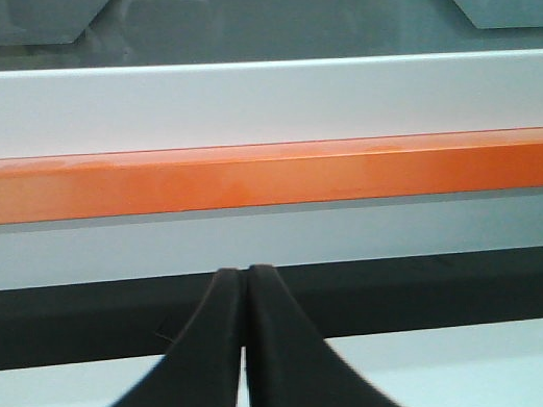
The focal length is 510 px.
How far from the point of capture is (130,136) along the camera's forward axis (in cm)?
22.6

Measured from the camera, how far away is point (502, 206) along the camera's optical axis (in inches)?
10.06

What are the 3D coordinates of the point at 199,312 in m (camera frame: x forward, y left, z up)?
(0.095, 0.013, -0.020)

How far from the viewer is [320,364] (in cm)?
7.9

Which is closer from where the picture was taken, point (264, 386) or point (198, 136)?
point (264, 386)

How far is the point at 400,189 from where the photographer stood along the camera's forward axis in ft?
0.757

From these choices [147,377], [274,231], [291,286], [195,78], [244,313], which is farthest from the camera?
[291,286]

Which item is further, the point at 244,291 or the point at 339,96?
the point at 339,96

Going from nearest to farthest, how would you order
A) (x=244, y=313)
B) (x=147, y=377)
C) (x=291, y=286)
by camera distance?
(x=147, y=377) → (x=244, y=313) → (x=291, y=286)

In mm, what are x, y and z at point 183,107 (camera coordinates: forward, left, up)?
(225, 39, 43)

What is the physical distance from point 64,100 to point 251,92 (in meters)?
0.081

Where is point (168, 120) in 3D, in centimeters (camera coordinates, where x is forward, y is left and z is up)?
(22.6, 4.6, 3.7)

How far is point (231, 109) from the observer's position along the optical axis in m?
0.229

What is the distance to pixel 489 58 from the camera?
24.0 centimetres

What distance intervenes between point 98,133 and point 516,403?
219mm

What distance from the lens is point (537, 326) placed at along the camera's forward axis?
0.937 ft

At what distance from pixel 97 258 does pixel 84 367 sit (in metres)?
0.056

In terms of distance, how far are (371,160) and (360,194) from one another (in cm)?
1.5

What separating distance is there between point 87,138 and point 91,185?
0.027 meters

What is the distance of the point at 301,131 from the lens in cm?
23.8

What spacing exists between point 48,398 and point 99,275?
0.190 feet

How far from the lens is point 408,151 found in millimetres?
227
